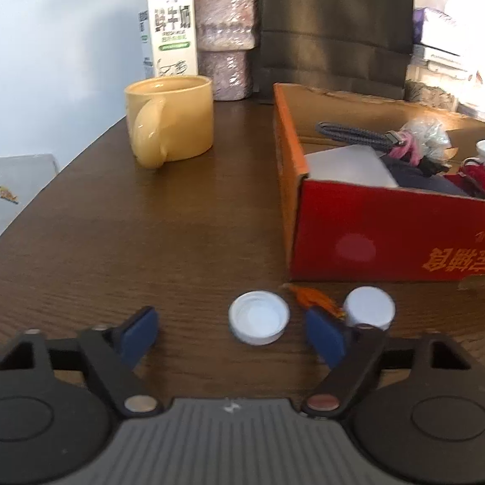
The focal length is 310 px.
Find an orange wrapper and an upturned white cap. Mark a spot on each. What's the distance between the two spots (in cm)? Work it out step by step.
Orange wrapper: pixel (312, 296), depth ~ 16.7 cm
Upturned white cap: pixel (258, 323), depth ~ 15.4 cm
Difference across the image ~ 3.3 cm
Depth difference = 16.7 - 15.4 = 1.3 cm
Total distance = sqrt(difference across the image**2 + depth difference**2) = sqrt(3.3**2 + 1.3**2) = 3.5 cm
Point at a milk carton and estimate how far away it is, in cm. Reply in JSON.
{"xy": [170, 32], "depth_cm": 39.1}
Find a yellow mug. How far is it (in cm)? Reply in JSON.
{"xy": [170, 118], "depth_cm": 28.2}
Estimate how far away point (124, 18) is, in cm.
51.2
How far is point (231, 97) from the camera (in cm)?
50.9
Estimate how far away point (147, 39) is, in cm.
39.6
